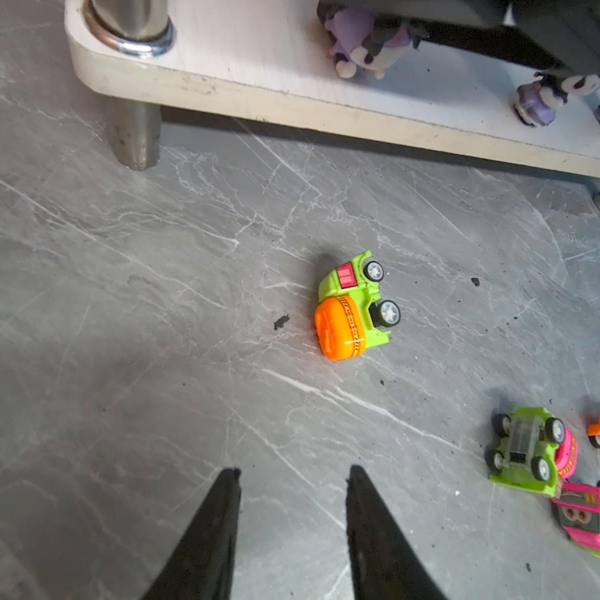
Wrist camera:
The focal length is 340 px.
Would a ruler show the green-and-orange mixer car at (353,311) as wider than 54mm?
no

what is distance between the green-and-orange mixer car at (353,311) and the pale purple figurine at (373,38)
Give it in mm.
111mm

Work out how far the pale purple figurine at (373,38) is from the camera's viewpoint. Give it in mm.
140mm

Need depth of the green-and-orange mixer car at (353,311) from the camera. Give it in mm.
167mm

